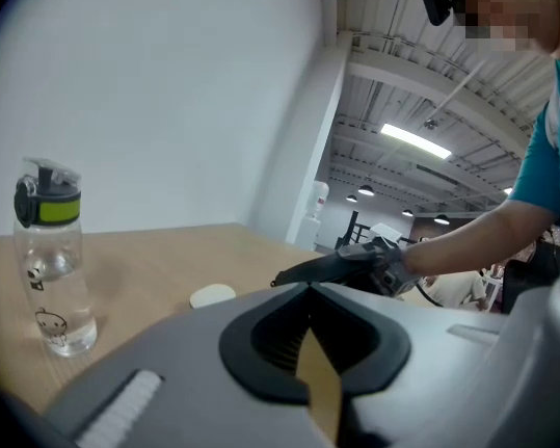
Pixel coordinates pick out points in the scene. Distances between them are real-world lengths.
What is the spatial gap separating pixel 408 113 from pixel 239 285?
9.042ft

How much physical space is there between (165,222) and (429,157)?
12.291 feet

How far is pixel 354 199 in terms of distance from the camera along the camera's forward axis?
140.19 inches

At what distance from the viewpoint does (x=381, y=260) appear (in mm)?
267

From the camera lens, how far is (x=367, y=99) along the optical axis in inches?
63.10

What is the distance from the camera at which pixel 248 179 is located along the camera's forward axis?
82.4cm

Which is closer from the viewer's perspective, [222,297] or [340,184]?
[222,297]

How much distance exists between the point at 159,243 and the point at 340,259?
41.7 centimetres

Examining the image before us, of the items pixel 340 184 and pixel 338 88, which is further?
pixel 340 184

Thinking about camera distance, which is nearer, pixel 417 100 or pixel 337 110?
pixel 417 100

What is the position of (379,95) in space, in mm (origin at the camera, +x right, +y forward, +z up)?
(1285, 1419, 1708)

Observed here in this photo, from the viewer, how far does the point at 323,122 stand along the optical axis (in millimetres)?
957

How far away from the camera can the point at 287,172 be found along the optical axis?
1038 millimetres

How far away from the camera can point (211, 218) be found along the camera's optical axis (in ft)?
2.194

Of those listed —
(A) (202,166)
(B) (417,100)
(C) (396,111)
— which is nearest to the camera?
(A) (202,166)

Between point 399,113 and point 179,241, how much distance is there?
280.9cm

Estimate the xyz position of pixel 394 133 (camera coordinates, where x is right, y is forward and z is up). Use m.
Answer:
(1.391, 1.436, 1.107)

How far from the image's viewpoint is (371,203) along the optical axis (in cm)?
359.1

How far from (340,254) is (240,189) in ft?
2.135

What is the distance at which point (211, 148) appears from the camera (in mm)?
510

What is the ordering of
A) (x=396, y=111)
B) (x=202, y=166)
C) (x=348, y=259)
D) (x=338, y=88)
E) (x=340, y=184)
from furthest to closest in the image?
(x=340, y=184) → (x=396, y=111) → (x=338, y=88) → (x=202, y=166) → (x=348, y=259)

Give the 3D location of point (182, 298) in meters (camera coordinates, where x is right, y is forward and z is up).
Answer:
(-0.154, 0.221, -0.118)

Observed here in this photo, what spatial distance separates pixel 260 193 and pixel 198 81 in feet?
2.374
